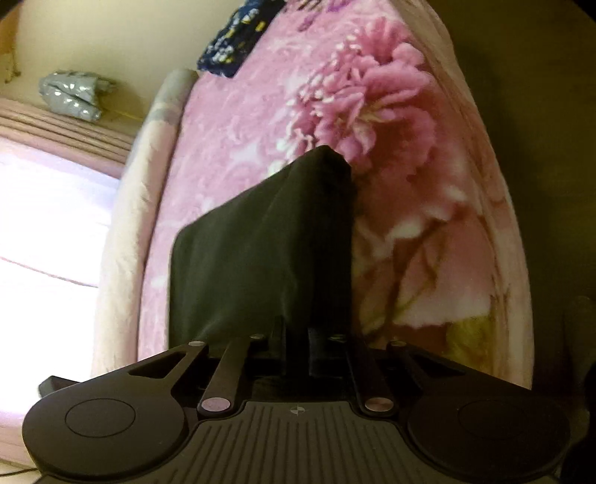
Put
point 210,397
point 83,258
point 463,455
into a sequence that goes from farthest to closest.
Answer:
point 83,258
point 210,397
point 463,455

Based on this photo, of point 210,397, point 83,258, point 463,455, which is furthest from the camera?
point 83,258

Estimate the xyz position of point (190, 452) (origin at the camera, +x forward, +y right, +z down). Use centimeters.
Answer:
(4.1, -2.1, 3.9)

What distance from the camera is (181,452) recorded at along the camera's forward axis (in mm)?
41

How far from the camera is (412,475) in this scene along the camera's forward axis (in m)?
0.034

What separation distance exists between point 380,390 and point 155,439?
0.054 m

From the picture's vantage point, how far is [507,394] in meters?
0.049

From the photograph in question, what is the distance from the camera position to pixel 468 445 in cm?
3.8

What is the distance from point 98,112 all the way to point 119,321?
1.755 m

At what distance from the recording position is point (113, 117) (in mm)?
1555

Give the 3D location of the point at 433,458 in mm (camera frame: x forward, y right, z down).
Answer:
(37, 26, 39)

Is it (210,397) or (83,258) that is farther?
(83,258)

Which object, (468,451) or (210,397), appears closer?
(468,451)

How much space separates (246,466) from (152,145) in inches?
37.17

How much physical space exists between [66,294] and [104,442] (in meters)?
2.035

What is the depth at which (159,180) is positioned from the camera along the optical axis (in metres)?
0.756

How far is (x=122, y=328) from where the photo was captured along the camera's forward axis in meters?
0.670

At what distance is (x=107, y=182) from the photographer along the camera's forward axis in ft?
5.088

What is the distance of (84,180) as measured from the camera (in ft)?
4.690

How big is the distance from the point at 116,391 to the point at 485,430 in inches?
3.51

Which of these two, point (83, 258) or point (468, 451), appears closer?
point (468, 451)

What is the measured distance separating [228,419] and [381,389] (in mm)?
38

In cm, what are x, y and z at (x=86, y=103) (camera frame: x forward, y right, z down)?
(134.7, -155.3, -112.9)
